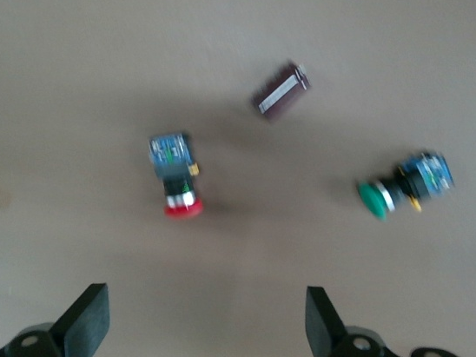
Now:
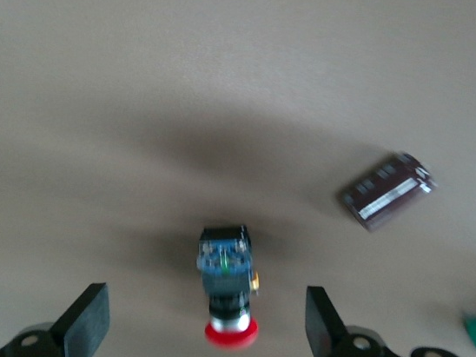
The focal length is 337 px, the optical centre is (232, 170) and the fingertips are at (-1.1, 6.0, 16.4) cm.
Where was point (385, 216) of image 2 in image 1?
[279, 111]
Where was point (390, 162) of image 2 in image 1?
[280, 70]
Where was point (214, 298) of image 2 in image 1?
[166, 183]
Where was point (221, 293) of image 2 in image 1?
[169, 178]
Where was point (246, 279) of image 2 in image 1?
[185, 164]
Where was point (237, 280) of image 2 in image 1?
[179, 166]
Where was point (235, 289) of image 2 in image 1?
[179, 174]
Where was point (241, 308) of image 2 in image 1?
[185, 187]
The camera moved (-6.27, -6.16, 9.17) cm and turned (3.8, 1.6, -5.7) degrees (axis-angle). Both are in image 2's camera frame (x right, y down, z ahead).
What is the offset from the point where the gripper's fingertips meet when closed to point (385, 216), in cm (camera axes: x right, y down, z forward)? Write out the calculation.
In image 1: (279, 111)
Lens distortion: small
Corrected for the turn = (279, 111) rotated by (-3.8, -1.6, 5.7) degrees = (274, 138)
Shift in x = 274 - 385 = -111 px
Pixels from centre = 274 - 232 = 42 px
Depth = (focal length * move right - pixels from centre * move ahead) / shift = (337 * (-6.27) - 42 * 9.17) / (-111) = (-2112.99 - 385.14) / (-111) = -2498.13 / (-111) = 22.5 cm
Right of the camera = (x - centre x) * depth / focal length = (385 - 232) * 22.5 / 337 = 10.2 cm
Down from the camera = (y - centre y) * depth / focal length = (216 - 170) * 22.5 / 337 = 3.1 cm
Offset = (right, down, depth) - fingertips = (10.2, 3.1, 22.5) - (-1.1, 6.0, 16.4) = (11.3, -2.9, 6.1) cm
Between the fingers? no
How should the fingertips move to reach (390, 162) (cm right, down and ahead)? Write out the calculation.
In image 1: (280, 70)
Lens distortion: small
Corrected for the turn = (280, 70) rotated by (-3.8, -1.6, 5.7) degrees = (278, 99)
Shift in x = 278 - 390 = -112 px
Pixels from centre = 278 - 232 = 46 px
Depth = (focal length * move right - pixels from centre * move ahead) / shift = (337 * (-6.27) - 46 * 9.17) / (-112) = (-2112.99 - 421.82) / (-112) = -2534.81 / (-112) = 22.6 cm
Right of the camera = (x - centre x) * depth / focal length = (390 - 232) * 22.6 / 337 = 10.6 cm
Down from the camera = (y - centre y) * depth / focal length = (162 - 170) * 22.6 / 337 = -0.5 cm
Offset = (right, down, depth) - fingertips = (10.6, -0.5, 22.6) - (-1.1, 6.0, 16.4) = (11.7, -6.5, 6.2) cm
Between the fingers? no
